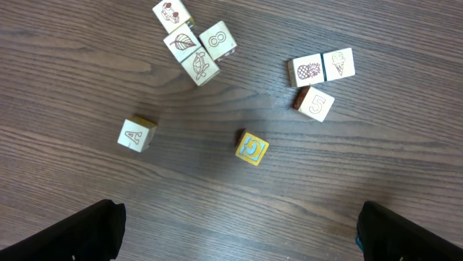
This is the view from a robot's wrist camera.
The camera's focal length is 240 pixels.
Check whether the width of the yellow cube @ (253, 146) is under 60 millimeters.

yes

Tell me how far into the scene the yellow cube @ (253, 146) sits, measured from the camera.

265 millimeters

